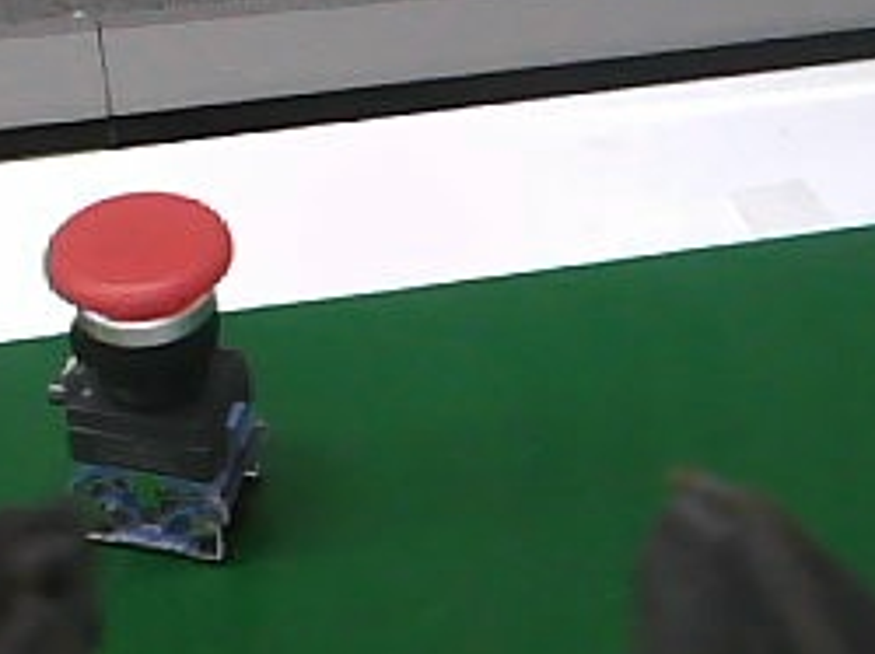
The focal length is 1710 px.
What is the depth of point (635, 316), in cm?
43.7
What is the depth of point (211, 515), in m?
0.363
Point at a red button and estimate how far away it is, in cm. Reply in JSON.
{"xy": [148, 253], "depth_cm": 33.8}
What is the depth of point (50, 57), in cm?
61.8
